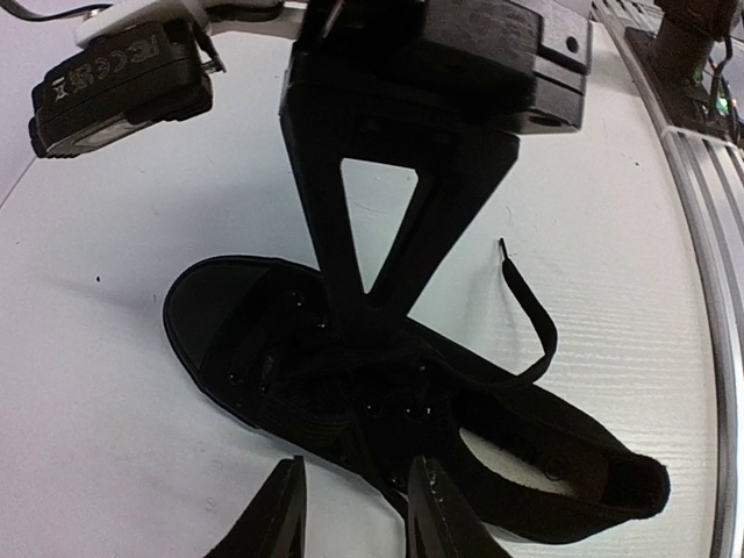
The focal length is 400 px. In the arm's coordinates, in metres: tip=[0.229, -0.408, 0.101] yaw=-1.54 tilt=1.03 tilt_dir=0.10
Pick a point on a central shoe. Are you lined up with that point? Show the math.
Central shoe: at (251, 334)
Where the gripper would land, going straight down: (380, 482)
Offset right in the picture: about -0.057 m
Offset up in the picture: about 0.064 m
Picture right, in the arm's axes = (cos(yaw), sin(yaw)) = (cos(-1.54), sin(-1.54)) = (0.031, -1.000)
Picture up, in the arm's axes = (-sin(yaw), cos(yaw)) = (1.000, 0.031)
Move = offset right * picture right + offset up * picture up = -0.057 * (0.031, -1.000) + 0.064 * (1.000, 0.031) = (0.062, 0.059) m
Target = tip + move = (0.229, -0.408) + (0.062, 0.059) = (0.291, -0.349) m
Length of the move = sqrt(0.062^2 + 0.059^2) = 0.086 m
Lined up (within 0.02 m)? 0.086 >= 0.02, so no
